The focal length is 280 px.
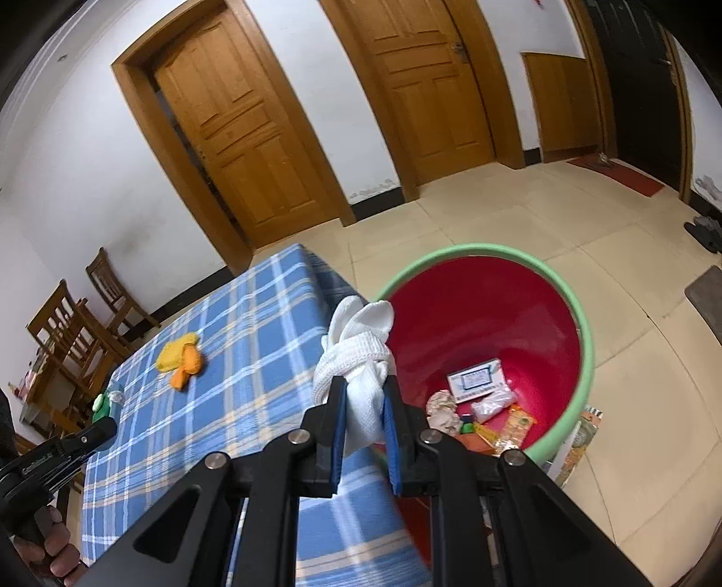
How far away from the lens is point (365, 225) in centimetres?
169.4

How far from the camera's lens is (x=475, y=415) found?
38.4 cm

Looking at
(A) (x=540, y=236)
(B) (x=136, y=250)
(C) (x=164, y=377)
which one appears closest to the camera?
(C) (x=164, y=377)

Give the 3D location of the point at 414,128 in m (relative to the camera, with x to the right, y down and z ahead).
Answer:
(0.362, -1.269, 1.567)

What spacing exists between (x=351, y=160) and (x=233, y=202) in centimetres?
99.4

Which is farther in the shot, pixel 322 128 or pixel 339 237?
pixel 339 237

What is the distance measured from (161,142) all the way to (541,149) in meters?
2.629

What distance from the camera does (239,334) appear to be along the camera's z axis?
12.72 inches

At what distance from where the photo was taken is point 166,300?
1.946 meters

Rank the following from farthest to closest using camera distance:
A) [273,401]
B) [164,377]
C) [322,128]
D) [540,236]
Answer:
[322,128] → [540,236] → [164,377] → [273,401]

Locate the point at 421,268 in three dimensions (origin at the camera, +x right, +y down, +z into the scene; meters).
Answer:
(0.068, -0.052, 0.309)

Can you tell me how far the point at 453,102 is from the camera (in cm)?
145.7

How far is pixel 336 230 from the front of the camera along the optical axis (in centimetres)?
178.5

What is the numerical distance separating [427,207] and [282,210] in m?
1.053

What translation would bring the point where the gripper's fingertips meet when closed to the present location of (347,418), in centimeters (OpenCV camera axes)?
(-0.7, 0.8, -1.7)

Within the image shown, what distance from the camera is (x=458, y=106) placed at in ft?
4.850

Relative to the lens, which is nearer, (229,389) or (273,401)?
(273,401)

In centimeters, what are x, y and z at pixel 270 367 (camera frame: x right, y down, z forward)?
(-9.0, 5.2, 25.9)

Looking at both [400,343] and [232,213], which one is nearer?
[400,343]

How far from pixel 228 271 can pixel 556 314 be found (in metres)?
2.071

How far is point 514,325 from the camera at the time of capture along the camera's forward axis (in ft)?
1.064

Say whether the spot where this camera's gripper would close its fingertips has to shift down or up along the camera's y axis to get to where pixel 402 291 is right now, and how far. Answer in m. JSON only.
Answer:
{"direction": "up", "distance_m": 0.063}

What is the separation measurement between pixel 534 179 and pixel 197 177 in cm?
229.9

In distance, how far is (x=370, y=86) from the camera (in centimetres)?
119.4

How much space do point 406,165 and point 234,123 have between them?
1.215 metres

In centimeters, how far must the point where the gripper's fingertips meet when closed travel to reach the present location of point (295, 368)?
13.2

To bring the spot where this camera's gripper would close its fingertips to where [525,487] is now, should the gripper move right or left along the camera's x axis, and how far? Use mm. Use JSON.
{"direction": "right", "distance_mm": 41}
